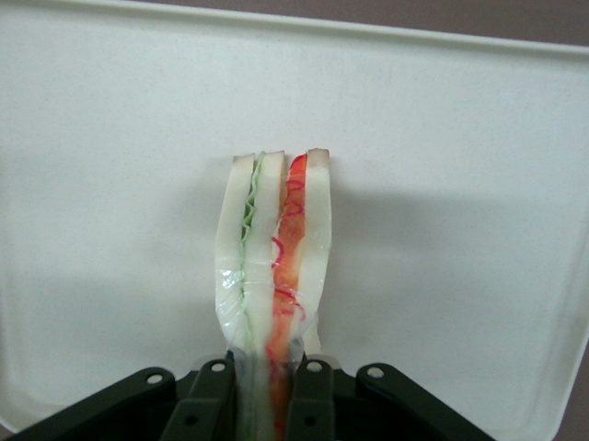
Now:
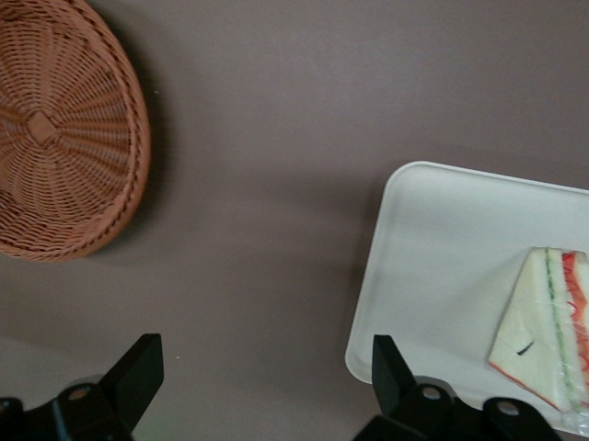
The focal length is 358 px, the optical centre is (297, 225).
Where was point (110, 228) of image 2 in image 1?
out of view
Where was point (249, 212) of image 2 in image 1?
out of view
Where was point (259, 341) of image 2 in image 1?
out of view
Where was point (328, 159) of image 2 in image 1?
out of view
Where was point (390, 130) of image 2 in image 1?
out of view
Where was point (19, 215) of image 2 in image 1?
out of view
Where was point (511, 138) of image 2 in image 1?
out of view
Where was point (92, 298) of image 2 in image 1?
out of view
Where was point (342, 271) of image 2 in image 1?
out of view
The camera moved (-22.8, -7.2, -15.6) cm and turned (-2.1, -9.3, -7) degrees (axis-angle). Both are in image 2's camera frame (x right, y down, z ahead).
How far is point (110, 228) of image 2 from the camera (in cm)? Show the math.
Match in image 1: out of view, so can't triangulate
Depth ≈ 37.0 cm
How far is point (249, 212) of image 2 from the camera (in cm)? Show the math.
Match in image 1: out of view, so can't triangulate
Depth ≈ 40.1 cm
